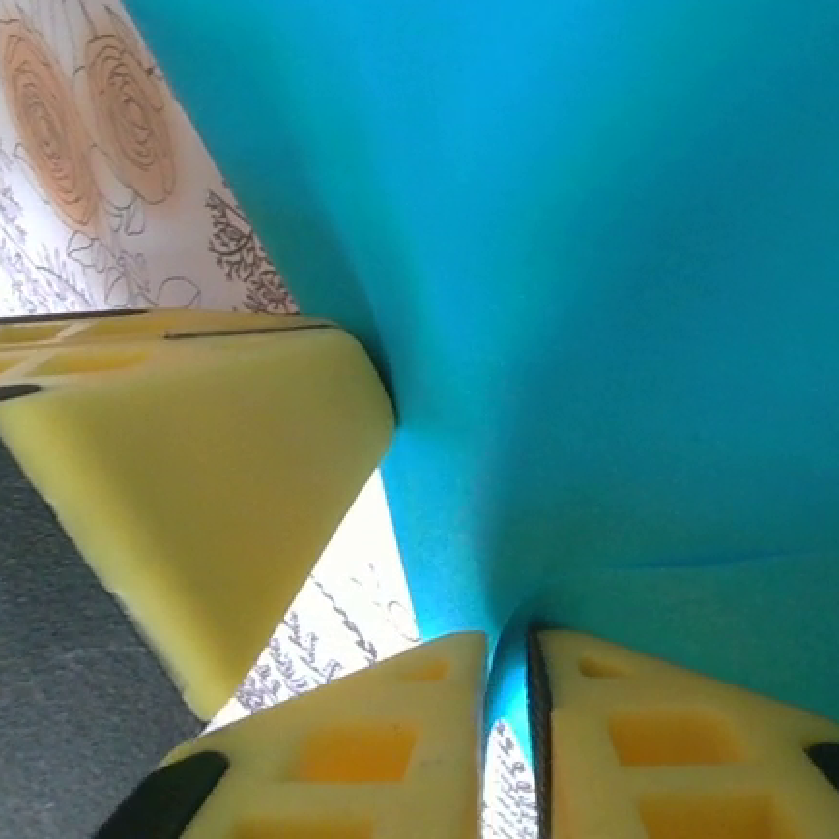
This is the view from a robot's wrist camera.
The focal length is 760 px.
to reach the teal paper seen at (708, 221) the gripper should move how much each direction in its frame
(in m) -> right: 0.013; up: 0.059; back: 0.015
